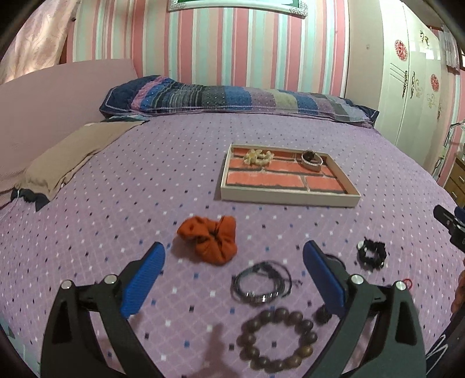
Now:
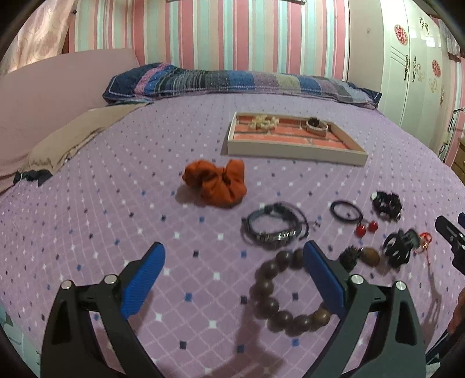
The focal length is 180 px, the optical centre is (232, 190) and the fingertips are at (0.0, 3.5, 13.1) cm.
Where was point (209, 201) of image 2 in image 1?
[202, 258]
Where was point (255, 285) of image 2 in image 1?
[241, 336]
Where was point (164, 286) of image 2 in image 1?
[166, 334]
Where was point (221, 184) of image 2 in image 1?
[213, 243]
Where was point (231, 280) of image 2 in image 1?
[221, 332]
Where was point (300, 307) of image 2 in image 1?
[277, 352]
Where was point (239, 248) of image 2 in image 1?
[229, 305]
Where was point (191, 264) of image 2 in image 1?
[188, 318]
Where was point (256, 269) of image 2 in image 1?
[242, 323]
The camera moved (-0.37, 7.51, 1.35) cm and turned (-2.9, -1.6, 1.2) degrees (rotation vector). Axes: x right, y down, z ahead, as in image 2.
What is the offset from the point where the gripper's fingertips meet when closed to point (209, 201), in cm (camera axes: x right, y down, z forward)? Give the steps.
Match in image 1: (202, 258)
Lens distortion: too large to triangulate
Depth ≈ 24.6 cm
Right of the camera = (x - centre x) · depth / focal length = (209 - 232) · 24.6 / 180 = -3.1 cm
Down from the camera = (y - centre y) · depth / focal length = (201 - 190) · 24.6 / 180 = 1.5 cm
From the fingertips = (right, down, depth) - fingertips = (-3.1, 1.5, 24.6) - (0.0, 3.5, 13.1) = (-3.1, -2.0, 11.5) cm
Between the fingers? no
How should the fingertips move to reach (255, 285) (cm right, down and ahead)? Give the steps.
Match in image 1: (241, 336)
Lens distortion: too large to triangulate
Depth ≈ 15.5 cm
Right of the camera ≈ 2.2 cm
Down from the camera ≈ 9.1 cm
From the fingertips = (right, down, depth) - fingertips = (2.2, 9.1, 15.5) - (0.0, 3.5, 13.1) = (2.2, 5.6, 2.4) cm
Between the fingers? no
